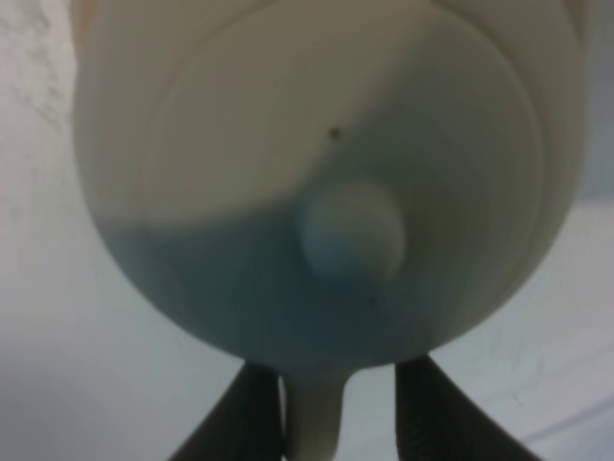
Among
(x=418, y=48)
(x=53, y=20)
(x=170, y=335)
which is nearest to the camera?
(x=418, y=48)

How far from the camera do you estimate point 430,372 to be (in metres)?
0.103

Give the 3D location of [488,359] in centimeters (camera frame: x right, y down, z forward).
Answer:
(5.9, 4.0, 18.6)

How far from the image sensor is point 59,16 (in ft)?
0.420

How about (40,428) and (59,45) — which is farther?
(40,428)

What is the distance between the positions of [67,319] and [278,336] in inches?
4.18

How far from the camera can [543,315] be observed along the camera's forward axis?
17.7cm

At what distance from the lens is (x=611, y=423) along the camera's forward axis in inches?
8.03

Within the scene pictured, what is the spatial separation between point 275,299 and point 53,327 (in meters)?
0.114

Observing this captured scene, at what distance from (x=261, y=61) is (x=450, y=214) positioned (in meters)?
0.034

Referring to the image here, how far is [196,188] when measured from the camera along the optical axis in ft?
0.270

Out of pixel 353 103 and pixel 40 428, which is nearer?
pixel 353 103

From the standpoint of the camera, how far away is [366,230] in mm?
81

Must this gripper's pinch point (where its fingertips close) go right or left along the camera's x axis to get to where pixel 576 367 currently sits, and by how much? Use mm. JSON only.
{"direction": "right", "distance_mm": 83}

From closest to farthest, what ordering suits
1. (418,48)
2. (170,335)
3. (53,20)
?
(418,48)
(53,20)
(170,335)

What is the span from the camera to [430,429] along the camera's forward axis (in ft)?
0.289

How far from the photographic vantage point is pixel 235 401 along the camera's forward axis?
0.315 feet

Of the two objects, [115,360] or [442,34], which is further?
[115,360]

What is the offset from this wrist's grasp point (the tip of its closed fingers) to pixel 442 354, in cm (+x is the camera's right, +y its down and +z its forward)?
(3.9, 0.8, 6.5)

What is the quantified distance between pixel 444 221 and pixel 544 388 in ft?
0.443

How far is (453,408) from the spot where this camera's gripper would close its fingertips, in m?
0.035

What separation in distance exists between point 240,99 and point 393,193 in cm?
2.5

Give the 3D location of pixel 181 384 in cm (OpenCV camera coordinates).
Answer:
(-4.0, 4.9, 18.9)

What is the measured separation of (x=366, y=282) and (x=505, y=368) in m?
0.123

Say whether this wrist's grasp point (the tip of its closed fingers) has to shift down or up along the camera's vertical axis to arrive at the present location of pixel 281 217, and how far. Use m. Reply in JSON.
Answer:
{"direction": "up", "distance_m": 0.033}

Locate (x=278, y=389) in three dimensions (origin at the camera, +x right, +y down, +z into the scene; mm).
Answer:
(-5, 29, 107)

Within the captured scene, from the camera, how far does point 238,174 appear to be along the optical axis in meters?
0.080
